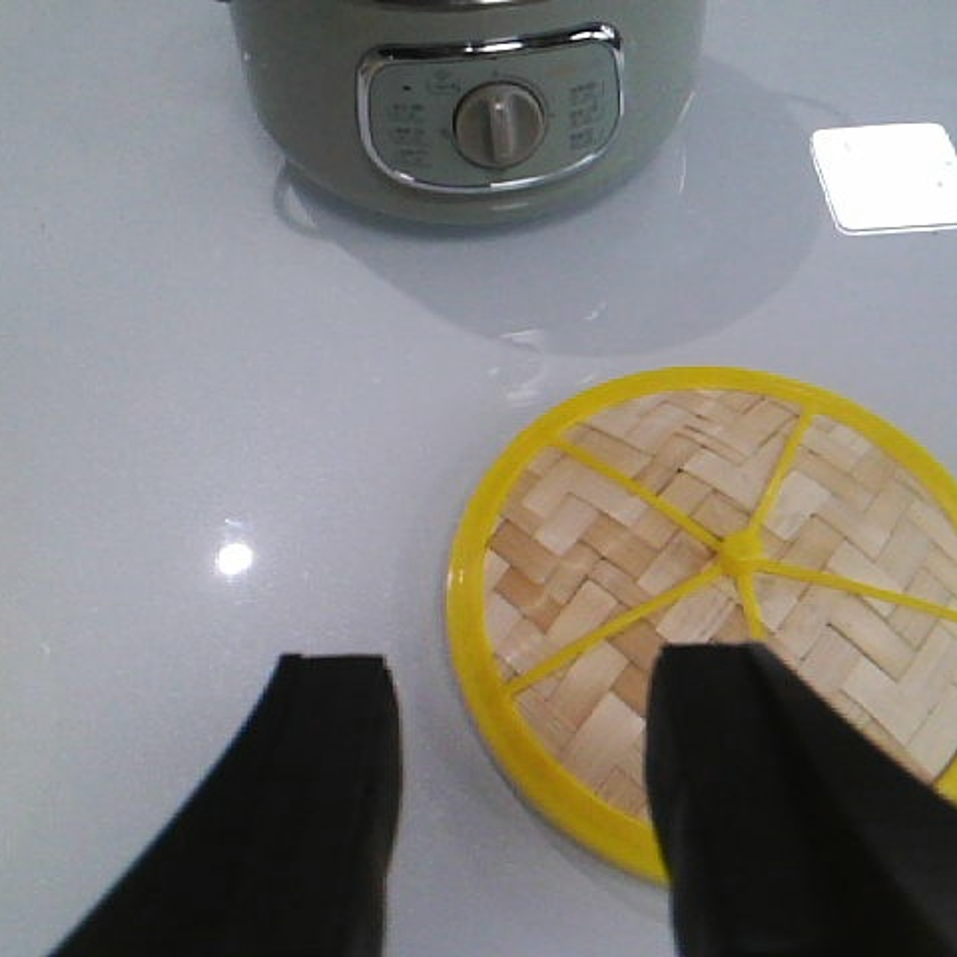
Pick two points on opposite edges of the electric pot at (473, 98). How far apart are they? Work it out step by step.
Actual span: about 21.5 cm
Edge pixels: (258, 111), (680, 111)
Apparent span = 680 - 258 = 422 px
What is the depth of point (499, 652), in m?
0.372
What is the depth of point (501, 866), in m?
0.349
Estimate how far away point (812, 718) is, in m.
0.094
